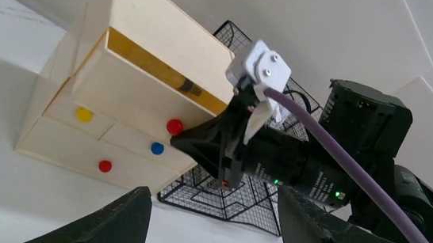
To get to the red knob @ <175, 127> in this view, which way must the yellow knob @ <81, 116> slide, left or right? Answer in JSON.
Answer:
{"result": "right"}
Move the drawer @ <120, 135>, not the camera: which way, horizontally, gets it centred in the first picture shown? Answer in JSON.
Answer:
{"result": "right"}
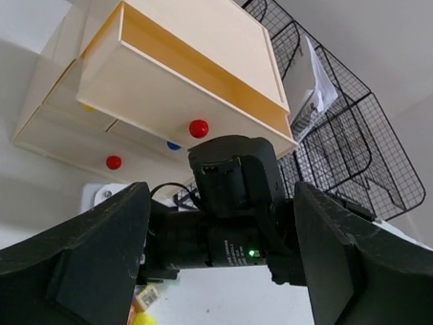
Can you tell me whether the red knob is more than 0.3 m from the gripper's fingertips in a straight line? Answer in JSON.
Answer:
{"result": false}
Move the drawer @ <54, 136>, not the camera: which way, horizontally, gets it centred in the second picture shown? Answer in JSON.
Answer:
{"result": "right"}
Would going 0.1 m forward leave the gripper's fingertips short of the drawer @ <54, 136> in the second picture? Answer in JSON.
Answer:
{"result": true}
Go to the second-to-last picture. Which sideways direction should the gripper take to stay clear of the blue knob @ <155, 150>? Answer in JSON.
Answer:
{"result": "right"}
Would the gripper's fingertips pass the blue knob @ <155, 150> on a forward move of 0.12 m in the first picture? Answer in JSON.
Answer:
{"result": false}
